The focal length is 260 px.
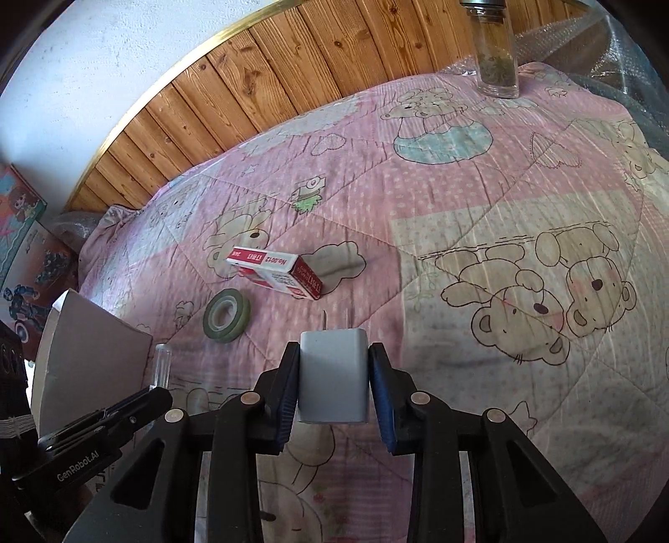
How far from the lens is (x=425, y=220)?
180 millimetres

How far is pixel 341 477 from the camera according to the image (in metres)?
0.113

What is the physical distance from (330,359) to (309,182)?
21.1 centimetres

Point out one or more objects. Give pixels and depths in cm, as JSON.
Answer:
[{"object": "white plug adapter", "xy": [333, 376], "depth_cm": 10.3}]

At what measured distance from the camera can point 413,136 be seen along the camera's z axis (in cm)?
24.1

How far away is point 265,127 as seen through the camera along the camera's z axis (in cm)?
43.1

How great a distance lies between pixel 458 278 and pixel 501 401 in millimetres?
79

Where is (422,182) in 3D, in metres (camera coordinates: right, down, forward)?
(0.076, -0.087, 0.200)

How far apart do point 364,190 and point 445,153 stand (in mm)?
91

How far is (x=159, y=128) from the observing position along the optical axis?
385 mm

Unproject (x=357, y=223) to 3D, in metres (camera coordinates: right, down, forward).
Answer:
(0.019, -0.048, 0.205)

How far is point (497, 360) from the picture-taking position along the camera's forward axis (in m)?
0.115

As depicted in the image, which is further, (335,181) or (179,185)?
(179,185)

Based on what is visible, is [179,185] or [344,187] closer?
[344,187]

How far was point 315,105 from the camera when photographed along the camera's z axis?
397mm

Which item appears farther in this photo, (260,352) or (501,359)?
(260,352)

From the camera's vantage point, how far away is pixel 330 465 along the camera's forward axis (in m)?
0.119

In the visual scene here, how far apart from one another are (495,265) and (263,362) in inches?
6.70
